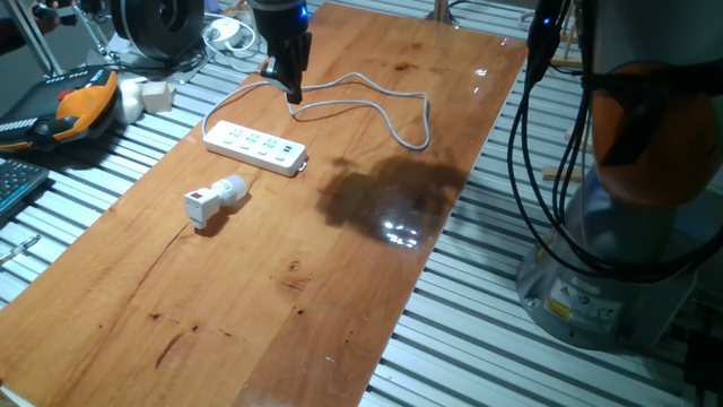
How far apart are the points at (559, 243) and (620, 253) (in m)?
0.080
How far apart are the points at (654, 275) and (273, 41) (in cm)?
59.2
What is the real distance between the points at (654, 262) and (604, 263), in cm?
5.8
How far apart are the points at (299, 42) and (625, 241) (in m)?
0.523
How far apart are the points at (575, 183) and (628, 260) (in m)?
0.121
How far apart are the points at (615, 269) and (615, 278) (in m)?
0.016
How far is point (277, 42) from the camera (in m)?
0.728
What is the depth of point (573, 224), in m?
0.685
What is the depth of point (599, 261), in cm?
66.2
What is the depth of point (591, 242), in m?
0.665
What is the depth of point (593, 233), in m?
0.665
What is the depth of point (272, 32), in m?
0.718
